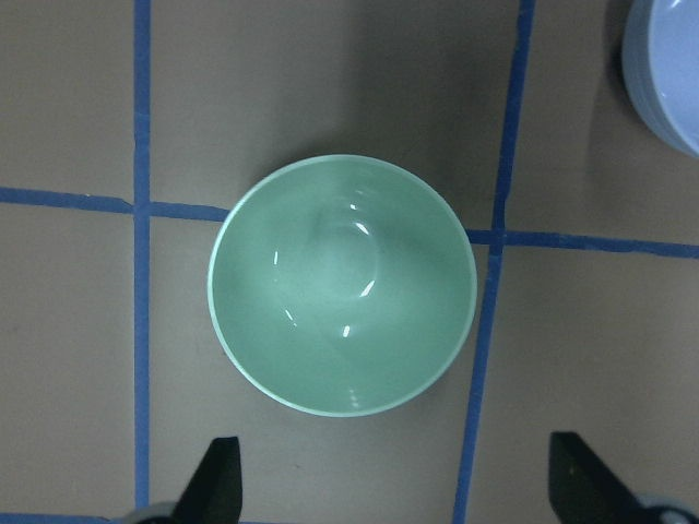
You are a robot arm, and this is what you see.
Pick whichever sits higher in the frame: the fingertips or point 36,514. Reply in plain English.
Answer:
In the frame, the fingertips appear higher than point 36,514.
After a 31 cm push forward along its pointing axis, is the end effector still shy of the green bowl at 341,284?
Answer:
No.
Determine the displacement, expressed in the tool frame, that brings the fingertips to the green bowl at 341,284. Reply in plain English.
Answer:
The TCP reaches the green bowl at 341,284 after a tool-frame translation of 0.022 m to the left, 0.022 m up and 0.191 m forward.
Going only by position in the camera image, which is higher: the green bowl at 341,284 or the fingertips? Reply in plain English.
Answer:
The green bowl at 341,284 is higher in the camera image.
